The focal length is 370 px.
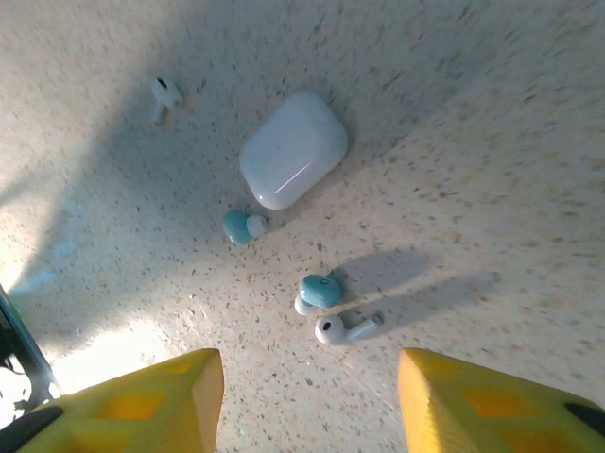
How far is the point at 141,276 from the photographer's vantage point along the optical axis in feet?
0.899

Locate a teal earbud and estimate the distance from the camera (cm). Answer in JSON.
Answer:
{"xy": [319, 290], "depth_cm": 18.3}

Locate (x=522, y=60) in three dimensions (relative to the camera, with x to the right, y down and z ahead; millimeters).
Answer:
(89, -70, 150)

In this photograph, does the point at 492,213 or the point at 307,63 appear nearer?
the point at 492,213

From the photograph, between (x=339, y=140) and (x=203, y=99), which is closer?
(x=339, y=140)

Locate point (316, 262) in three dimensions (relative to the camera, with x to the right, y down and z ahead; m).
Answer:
(0.007, 0.017, 0.199)

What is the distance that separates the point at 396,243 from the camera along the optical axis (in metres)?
0.177

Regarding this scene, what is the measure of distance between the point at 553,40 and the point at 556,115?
0.030 meters

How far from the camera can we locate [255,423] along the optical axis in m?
0.220

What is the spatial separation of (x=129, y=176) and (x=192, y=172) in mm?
69

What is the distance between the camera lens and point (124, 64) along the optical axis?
0.938 feet

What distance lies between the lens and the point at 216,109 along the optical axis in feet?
0.775

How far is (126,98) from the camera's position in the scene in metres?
0.284

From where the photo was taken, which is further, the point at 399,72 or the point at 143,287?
the point at 143,287

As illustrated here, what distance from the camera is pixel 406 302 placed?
0.572 feet

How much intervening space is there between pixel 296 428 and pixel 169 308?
119mm

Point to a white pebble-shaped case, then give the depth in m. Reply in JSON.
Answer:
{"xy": [294, 150], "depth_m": 0.182}

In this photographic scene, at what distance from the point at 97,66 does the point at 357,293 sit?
11.22 inches

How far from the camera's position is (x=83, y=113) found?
31.4 cm

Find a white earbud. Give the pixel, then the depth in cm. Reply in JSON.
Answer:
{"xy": [340, 327], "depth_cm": 17.8}
